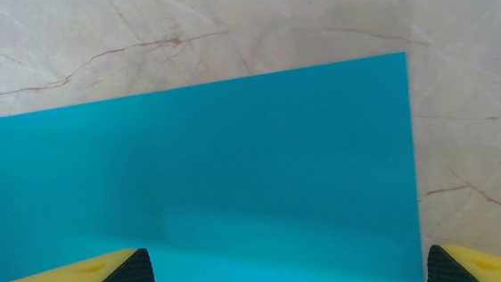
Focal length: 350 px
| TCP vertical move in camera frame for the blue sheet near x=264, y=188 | up |
